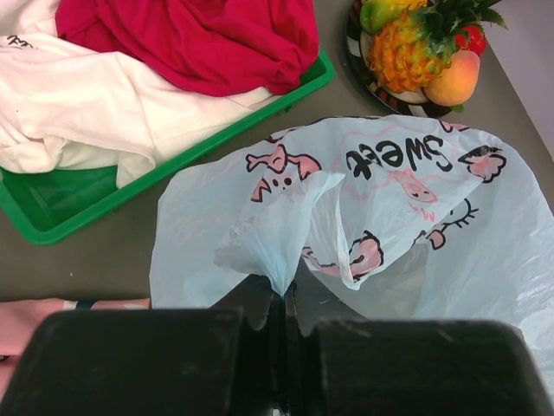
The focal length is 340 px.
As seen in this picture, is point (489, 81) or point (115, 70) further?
point (489, 81)

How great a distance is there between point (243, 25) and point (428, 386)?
40.1 cm

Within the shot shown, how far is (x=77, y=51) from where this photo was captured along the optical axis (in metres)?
0.340

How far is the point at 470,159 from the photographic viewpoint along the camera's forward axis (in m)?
0.241

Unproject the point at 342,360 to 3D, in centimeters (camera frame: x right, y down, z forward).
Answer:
(0.6, 1.4, 3.2)

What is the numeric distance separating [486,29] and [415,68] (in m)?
0.327

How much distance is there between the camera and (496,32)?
61.3cm

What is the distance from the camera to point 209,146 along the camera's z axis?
348 millimetres

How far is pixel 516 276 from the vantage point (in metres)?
0.231

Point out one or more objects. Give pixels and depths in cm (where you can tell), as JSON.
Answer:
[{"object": "bag", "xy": [407, 225], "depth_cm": 19.6}, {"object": "green tray", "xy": [52, 227]}]

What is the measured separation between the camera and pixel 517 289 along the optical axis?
228 millimetres

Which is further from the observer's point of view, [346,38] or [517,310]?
[346,38]

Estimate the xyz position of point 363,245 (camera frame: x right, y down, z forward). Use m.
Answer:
(0.044, 0.020, 0.183)

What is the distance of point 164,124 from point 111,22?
11.4 centimetres

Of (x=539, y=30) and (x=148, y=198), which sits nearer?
(x=148, y=198)

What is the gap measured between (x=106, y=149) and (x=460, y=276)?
34.3cm

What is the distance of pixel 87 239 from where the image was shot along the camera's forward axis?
0.350 meters

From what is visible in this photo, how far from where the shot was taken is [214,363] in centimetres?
3.1
